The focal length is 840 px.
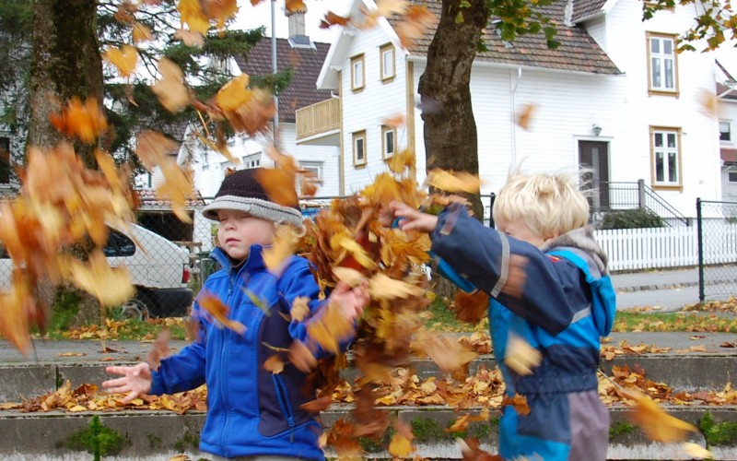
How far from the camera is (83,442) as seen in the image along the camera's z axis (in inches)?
199

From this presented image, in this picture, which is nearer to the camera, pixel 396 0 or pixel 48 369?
pixel 396 0

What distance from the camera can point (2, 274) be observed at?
16.9 feet

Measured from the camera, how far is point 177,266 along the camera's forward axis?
12.4m

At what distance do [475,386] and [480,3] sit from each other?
5559mm

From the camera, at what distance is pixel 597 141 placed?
27.8 metres

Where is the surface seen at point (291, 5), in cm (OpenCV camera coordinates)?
(-25, -73, 271)

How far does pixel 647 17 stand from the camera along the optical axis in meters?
12.1

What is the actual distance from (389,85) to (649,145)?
9308mm

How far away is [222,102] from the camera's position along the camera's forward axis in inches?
105

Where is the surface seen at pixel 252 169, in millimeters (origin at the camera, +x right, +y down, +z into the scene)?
(-401, -213, 2922)

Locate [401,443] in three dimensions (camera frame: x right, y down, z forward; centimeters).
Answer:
(11, 69, 272)

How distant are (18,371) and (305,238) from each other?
4.01m

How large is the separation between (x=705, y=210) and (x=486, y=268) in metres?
24.1

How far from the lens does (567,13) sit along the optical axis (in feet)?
94.0

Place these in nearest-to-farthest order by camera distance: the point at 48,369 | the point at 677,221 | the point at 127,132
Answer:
the point at 48,369 → the point at 127,132 → the point at 677,221

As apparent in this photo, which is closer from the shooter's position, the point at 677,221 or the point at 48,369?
the point at 48,369

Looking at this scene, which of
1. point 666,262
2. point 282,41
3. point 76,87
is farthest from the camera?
point 282,41

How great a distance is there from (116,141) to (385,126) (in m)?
16.0

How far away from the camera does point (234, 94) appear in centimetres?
270

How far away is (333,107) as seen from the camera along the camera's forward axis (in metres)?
30.0

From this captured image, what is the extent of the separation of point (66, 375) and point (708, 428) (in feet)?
14.2

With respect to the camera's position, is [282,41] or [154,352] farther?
[282,41]
